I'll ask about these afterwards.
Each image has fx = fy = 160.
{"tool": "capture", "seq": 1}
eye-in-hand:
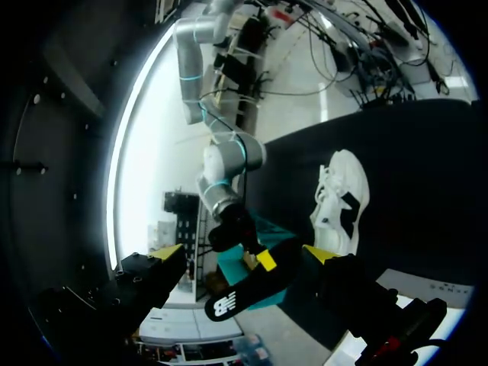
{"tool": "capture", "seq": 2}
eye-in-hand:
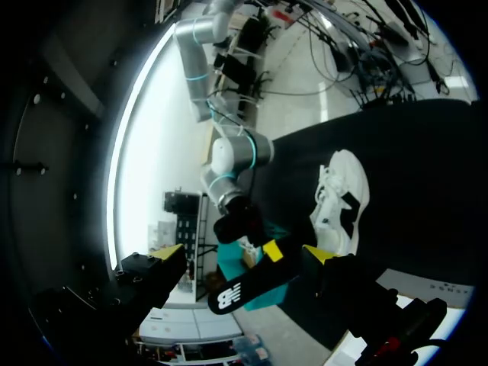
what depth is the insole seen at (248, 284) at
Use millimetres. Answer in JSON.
{"answer_mm": 257}
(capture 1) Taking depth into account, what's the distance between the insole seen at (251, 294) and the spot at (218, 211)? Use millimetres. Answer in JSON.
{"answer_mm": 220}
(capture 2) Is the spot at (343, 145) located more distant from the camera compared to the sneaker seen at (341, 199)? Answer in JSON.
{"answer": true}
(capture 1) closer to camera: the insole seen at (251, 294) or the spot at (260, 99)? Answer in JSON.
{"answer": "insole seen at (251, 294)"}
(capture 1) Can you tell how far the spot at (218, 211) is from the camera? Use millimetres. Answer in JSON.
{"answer_mm": 404}
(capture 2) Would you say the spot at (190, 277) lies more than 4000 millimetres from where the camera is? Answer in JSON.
{"answer": false}
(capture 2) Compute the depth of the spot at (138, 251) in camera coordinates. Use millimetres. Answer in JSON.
{"answer_mm": 2713}
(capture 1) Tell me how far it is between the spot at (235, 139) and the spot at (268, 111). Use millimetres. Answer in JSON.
{"answer_mm": 2234}
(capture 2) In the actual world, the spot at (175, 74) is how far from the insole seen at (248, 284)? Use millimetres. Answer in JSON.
{"answer_mm": 4014}
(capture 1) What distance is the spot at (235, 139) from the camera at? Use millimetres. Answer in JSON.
{"answer_mm": 503}
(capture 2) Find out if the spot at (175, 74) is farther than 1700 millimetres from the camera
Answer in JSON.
{"answer": true}
